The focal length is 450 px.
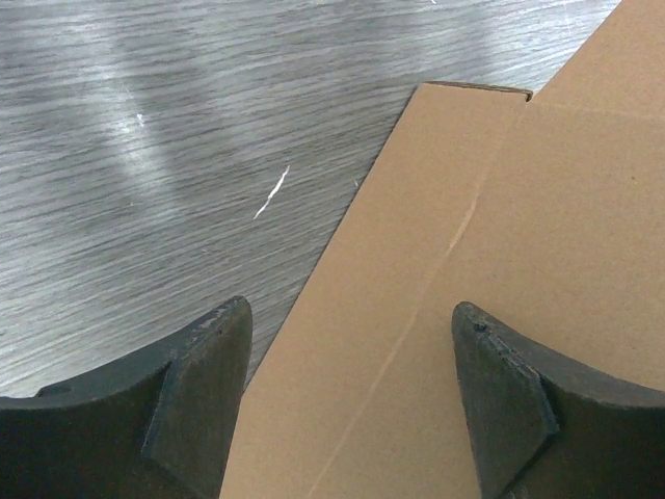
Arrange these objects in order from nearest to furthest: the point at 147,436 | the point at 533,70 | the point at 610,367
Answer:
the point at 147,436 < the point at 610,367 < the point at 533,70

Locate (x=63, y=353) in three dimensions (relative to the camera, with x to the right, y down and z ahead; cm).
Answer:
(-9.5, 3.7, 16.3)

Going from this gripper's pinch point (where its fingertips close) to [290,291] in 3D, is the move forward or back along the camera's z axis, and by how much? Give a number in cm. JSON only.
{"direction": "forward", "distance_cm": 5.8}

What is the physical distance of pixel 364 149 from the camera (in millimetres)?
203

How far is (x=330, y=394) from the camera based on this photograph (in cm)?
17.1

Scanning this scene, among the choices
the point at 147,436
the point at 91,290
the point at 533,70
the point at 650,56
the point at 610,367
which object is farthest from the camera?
the point at 533,70

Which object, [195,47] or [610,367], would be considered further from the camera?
[195,47]

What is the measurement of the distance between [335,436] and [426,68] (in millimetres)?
164

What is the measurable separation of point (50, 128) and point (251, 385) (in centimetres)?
12.8

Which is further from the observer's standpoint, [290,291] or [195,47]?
[290,291]

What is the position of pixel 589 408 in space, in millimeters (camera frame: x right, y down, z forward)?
(35, 22, 59)

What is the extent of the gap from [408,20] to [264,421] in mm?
183

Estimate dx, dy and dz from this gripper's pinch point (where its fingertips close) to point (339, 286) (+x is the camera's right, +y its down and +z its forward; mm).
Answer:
(-3, -3, 43)

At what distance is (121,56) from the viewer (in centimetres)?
14.2

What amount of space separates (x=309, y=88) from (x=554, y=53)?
0.539 feet

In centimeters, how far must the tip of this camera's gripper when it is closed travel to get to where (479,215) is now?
5.6

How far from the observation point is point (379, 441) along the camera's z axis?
148mm

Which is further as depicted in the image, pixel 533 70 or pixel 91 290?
pixel 533 70

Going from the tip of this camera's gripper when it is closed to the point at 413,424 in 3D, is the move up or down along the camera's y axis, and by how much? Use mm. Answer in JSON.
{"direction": "down", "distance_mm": 37}

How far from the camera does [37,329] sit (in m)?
0.155

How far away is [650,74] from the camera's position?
0.132 meters

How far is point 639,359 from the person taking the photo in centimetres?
10.6

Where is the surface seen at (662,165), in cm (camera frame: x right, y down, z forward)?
(9.2, -2.3, 12.0)

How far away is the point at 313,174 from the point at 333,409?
3.76 inches

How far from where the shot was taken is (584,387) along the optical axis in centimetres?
7.0

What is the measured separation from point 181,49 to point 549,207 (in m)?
0.130

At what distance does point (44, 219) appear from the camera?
14.6cm
